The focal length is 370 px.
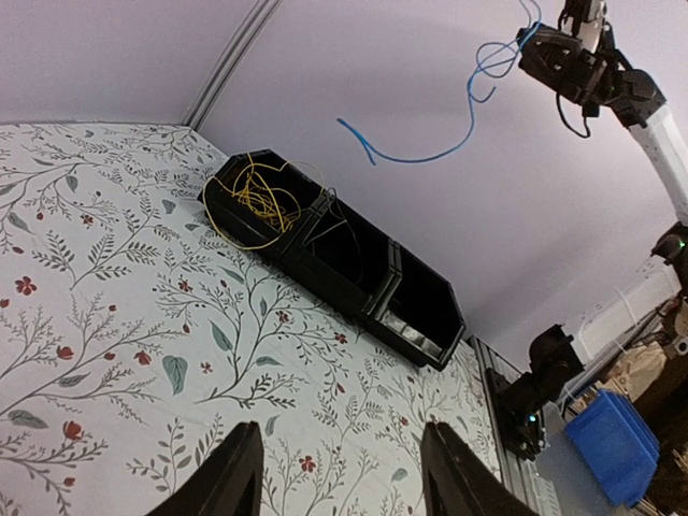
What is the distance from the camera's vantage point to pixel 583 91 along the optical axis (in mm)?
314

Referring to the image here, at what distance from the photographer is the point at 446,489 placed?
0.241ft

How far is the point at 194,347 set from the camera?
25.8cm

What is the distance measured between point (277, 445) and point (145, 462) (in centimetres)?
9.7

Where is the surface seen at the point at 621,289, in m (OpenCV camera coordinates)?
(0.405, 0.052, 0.422)

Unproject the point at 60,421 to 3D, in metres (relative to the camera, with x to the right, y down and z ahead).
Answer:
(-0.152, 0.092, 0.144)

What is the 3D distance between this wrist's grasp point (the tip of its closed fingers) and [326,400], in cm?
22.5

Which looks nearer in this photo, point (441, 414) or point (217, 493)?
point (217, 493)

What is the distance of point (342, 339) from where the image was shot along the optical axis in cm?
40.5

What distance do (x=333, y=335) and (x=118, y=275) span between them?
0.233 metres

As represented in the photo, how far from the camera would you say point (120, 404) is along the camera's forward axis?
0.592 feet

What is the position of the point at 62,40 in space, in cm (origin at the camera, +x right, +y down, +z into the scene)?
(-33.8, -25.9, 30.3)

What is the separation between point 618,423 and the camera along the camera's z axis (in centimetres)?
49.4

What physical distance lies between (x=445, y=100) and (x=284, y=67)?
1.025 feet

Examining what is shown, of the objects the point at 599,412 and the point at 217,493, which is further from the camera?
the point at 599,412

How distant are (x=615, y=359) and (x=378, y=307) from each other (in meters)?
0.629

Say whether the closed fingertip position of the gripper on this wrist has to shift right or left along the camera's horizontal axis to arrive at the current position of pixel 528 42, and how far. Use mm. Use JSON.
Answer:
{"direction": "right", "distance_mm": 187}

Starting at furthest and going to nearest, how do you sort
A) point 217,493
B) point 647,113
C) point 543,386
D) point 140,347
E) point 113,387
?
point 543,386 → point 647,113 → point 140,347 → point 113,387 → point 217,493

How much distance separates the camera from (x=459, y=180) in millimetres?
637

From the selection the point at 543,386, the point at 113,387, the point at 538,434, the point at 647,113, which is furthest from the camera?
the point at 538,434

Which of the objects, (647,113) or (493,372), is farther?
(493,372)

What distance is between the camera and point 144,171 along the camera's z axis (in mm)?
412

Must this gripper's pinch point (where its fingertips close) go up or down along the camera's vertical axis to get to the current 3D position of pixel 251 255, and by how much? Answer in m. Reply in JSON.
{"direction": "up", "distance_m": 0.050}

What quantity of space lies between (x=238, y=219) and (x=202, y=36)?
1.280ft

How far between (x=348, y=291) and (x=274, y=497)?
258mm

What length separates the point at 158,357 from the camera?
22.9cm

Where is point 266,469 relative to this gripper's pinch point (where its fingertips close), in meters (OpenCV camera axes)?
(-0.050, 0.091, 0.117)
